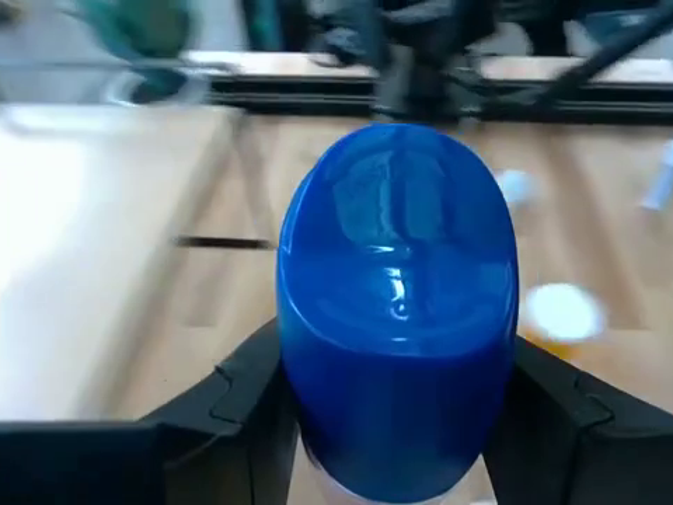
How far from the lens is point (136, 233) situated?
25.1 centimetres

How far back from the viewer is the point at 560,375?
0.073 meters

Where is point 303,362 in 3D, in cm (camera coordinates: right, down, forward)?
(-0.5, 1.7, 7.1)

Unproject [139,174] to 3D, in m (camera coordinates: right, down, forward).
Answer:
(-0.124, -0.049, 0.289)

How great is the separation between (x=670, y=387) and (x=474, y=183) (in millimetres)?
348

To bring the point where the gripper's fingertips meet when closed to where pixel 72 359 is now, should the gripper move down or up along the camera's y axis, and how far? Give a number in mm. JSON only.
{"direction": "down", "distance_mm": 27}

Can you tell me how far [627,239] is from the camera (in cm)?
42.6

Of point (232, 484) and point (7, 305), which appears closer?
point (232, 484)

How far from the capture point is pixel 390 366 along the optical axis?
6.6 cm

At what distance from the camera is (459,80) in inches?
22.16

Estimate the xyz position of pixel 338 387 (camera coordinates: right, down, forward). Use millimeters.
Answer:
(0, 21, 69)

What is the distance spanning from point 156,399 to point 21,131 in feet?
0.721

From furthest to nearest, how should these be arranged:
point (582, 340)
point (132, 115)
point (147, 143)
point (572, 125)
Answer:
1. point (572, 125)
2. point (132, 115)
3. point (147, 143)
4. point (582, 340)

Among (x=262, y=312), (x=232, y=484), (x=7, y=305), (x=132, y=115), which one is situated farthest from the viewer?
(x=262, y=312)

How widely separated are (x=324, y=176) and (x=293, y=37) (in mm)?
2052

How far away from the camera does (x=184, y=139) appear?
12.34 inches

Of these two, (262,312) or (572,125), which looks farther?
(572,125)

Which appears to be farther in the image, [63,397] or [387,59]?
[387,59]

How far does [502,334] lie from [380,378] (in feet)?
0.066

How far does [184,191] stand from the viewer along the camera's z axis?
0.900 ft

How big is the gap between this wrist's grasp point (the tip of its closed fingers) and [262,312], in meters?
0.296

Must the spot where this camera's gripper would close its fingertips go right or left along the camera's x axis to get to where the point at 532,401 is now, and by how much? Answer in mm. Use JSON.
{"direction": "right", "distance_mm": 19}

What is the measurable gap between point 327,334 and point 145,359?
1.134 feet

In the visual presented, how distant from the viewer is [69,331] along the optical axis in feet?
0.687

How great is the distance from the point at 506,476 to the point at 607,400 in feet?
0.088

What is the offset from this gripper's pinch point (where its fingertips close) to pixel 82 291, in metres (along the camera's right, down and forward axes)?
(-0.138, -0.001, 0.116)

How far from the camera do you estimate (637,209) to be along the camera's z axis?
45.2 centimetres
